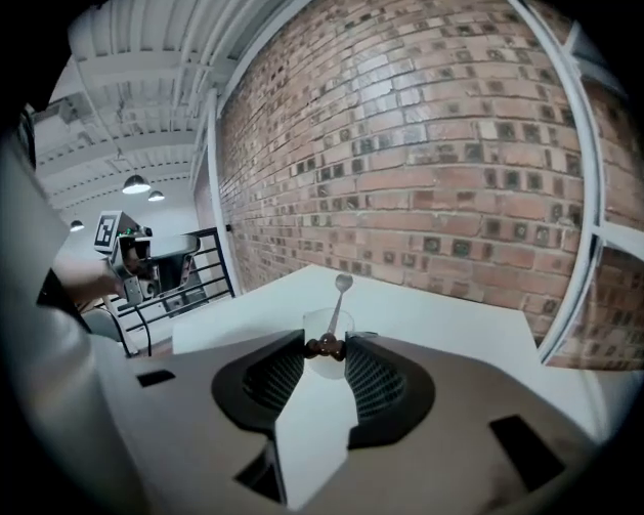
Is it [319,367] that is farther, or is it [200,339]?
[200,339]

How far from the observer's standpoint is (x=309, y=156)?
0.576 meters

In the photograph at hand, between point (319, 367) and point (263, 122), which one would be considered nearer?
point (319, 367)

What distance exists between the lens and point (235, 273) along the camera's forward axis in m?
1.571

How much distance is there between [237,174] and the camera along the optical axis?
1165mm

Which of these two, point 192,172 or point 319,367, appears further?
point 192,172

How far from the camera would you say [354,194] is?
1.629ft

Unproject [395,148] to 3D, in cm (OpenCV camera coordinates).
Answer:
(21.1, -31.1, 35.9)

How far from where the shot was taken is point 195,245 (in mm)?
200

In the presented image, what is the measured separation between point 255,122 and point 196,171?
387.3cm

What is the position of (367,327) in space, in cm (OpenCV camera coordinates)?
(10.2, 15.9, 32.5)

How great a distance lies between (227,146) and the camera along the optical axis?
1207mm

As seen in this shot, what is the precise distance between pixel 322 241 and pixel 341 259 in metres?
0.122

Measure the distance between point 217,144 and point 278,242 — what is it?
5.551 ft

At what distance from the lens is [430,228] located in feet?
1.201

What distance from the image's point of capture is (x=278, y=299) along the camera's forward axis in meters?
0.476

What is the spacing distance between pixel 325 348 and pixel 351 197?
50.1 centimetres
